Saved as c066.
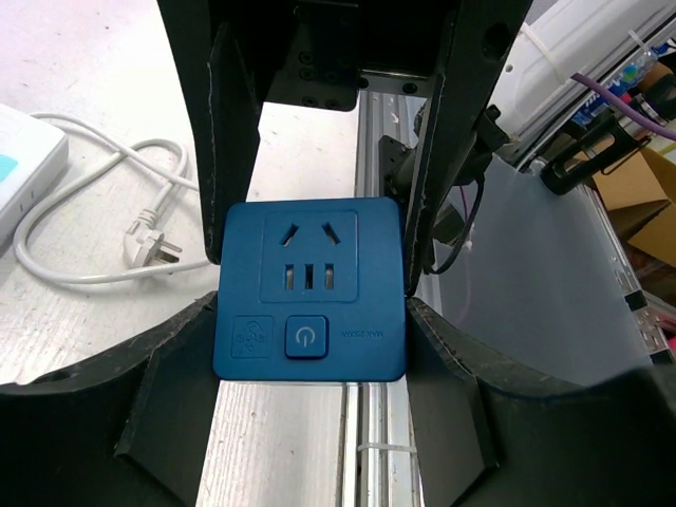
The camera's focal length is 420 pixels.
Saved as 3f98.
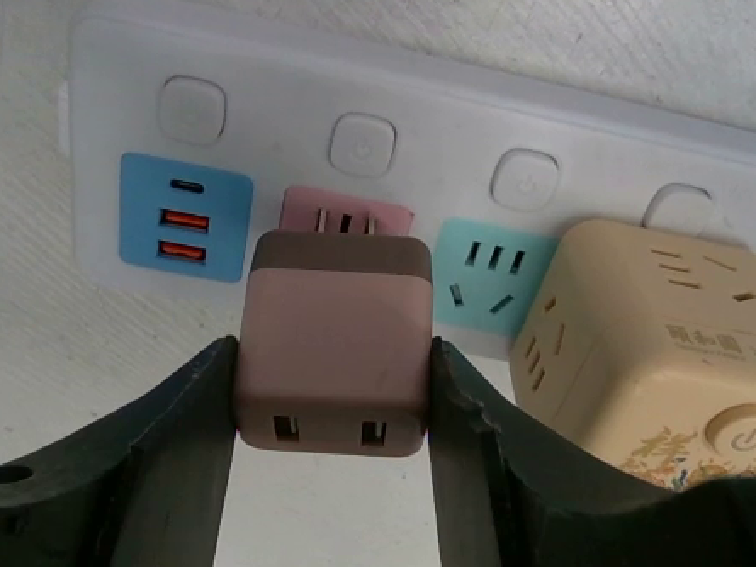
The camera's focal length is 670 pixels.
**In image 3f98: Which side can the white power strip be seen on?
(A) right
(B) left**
(A) right

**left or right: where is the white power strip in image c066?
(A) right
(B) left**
(B) left

